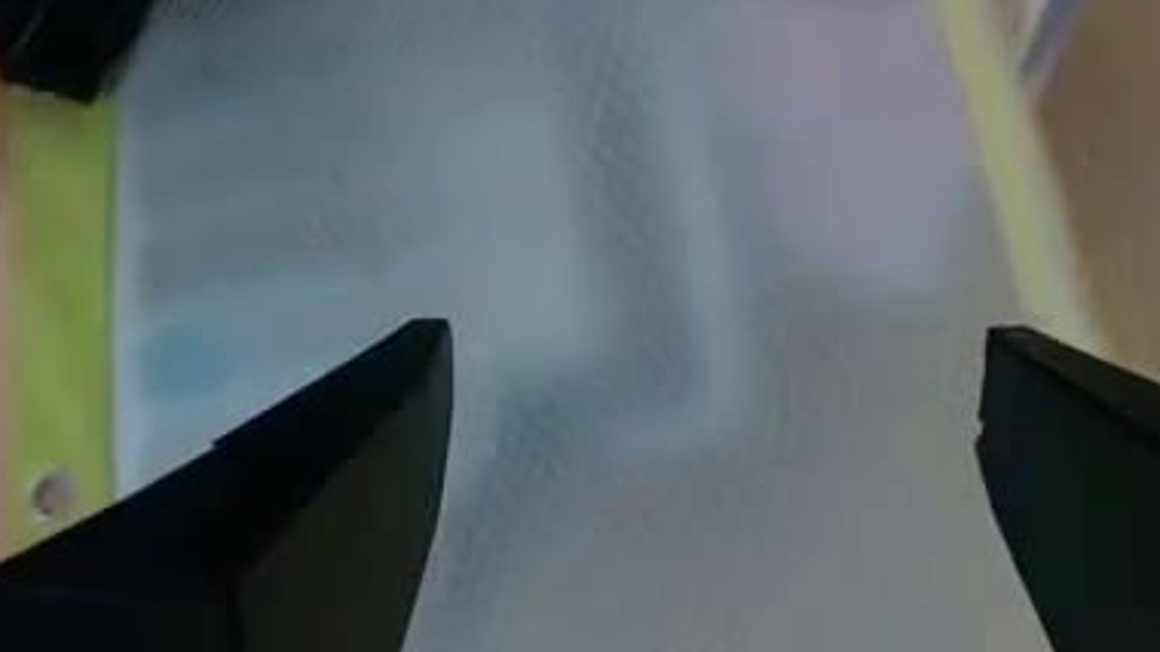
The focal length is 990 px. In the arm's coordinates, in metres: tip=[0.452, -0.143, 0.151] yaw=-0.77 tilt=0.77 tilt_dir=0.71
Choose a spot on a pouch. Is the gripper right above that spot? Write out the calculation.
Pouch: at (595, 148)
Going straight down, the gripper lands at: (596, 498)
Offset right in the image ≈ -0.002 m
Offset up in the image ≈ 0.083 m
Image right, in the arm's axes = (cos(yaw), sin(yaw)) = (cos(-0.77), sin(-0.77)) = (0.718, -0.696)
Image up, in the arm's axes = (-sin(yaw), cos(yaw)) = (0.696, 0.718)
Move = offset right × image right + offset up × image up = -0.002 × (0.718, -0.696) + 0.083 × (0.696, 0.718) = (0.056, 0.061) m
Goal = tip + move = (0.452, -0.143) + (0.056, 0.061) = (0.508, -0.082) m
Length of the move = √(0.056² + 0.061²) = 0.083 m
Lined up (within 0.02 m)? 0.083 ≥ 0.02, so no
